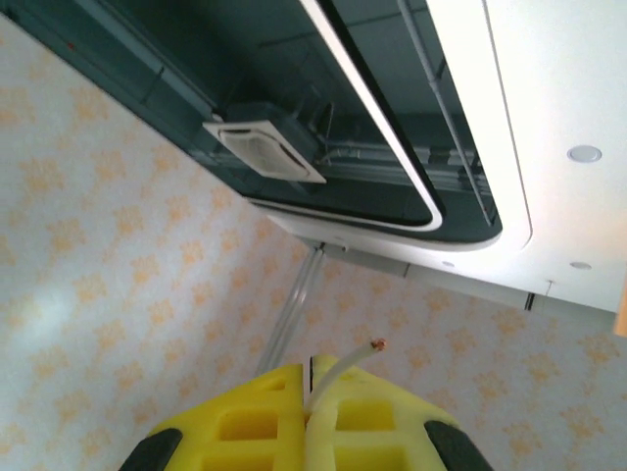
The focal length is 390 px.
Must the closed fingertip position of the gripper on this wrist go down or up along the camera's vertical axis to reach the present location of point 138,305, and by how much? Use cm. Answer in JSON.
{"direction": "down", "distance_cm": 8.9}

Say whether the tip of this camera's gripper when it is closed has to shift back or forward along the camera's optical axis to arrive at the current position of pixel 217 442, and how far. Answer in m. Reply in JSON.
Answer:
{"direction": "back", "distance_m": 0.034}

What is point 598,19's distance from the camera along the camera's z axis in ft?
4.208

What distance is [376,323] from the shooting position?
878mm

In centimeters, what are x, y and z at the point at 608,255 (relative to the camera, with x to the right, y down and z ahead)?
(208.1, 13.3, 264.5)

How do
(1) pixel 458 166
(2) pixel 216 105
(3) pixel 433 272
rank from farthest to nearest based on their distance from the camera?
(3) pixel 433 272 > (2) pixel 216 105 > (1) pixel 458 166

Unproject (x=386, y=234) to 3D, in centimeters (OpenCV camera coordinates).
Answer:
(77.7, -2.4, 385.6)

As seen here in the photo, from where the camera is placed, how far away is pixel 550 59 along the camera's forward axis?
1473 millimetres

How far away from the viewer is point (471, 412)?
0.710 metres

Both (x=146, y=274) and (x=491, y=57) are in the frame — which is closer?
(x=146, y=274)

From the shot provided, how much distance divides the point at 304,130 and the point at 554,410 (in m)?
3.084

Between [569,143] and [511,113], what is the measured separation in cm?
33.7

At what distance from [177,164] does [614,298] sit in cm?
378.8

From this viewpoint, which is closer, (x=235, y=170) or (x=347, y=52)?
(x=347, y=52)

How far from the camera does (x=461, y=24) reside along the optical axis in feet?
4.815

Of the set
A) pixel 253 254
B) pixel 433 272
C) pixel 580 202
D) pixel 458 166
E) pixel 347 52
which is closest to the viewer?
pixel 253 254

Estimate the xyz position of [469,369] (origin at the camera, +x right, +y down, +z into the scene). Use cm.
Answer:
(31.1, 25.6, 73.9)

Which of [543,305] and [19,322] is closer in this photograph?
[19,322]

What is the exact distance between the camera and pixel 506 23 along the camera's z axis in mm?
1398

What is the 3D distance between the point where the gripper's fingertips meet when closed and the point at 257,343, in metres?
0.885

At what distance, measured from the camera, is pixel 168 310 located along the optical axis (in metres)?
0.736

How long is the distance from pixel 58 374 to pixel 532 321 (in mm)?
823

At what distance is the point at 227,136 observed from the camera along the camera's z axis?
3.562m

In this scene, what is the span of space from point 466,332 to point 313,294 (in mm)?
383

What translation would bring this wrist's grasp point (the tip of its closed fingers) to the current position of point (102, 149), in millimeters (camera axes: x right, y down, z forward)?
(-320, -169, 498)

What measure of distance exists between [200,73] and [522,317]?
364.6 cm

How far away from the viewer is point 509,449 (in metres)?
0.659
